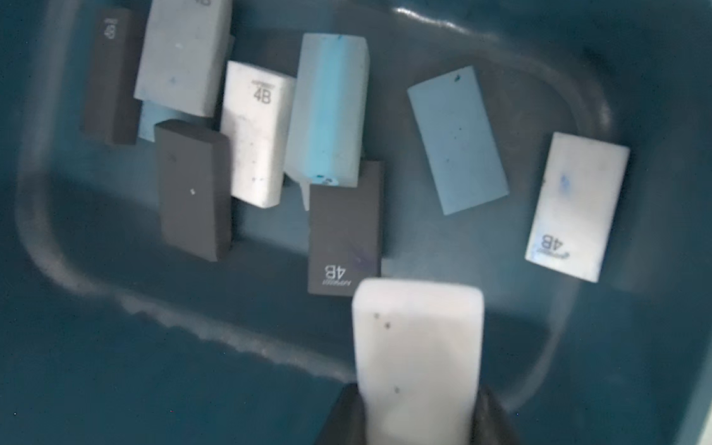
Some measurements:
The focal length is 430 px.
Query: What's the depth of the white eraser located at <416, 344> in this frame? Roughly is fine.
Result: 8cm or so.
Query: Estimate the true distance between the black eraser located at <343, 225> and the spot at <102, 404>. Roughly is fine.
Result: I'd say 9cm.
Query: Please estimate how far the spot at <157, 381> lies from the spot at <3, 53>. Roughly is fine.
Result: approx 12cm
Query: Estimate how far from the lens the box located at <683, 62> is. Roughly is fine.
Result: Roughly 9cm.
